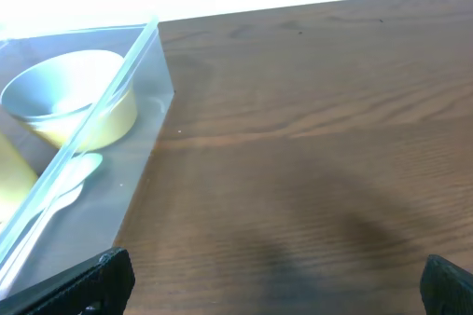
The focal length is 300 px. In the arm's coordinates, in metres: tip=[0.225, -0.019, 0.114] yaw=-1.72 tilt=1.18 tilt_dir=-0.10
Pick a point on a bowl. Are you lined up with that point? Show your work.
Bowl: at (71, 93)
Where the gripper would land if lowered straight down: below the image
Error right in the image ≈ -0.246 m
Error up in the image ≈ 0.259 m
Image right, in the arm's axes = (cos(yaw), sin(yaw)) = (cos(-1.72), sin(-1.72)) = (-0.149, -0.989)
Image up, in the arm's axes = (-sin(yaw), cos(yaw)) = (0.989, -0.149)
Move = error right * image right + error up * image up = -0.246 * (-0.149, -0.989) + 0.259 * (0.989, -0.149) = (0.293, 0.205) m
Target = tip + move = (0.225, -0.019) + (0.293, 0.205) = (0.518, 0.186) m
Distance to move = sqrt(0.293^2 + 0.205^2) = 0.358 m
Lined up (within 0.02 m)? 0.358 >= 0.02, so no
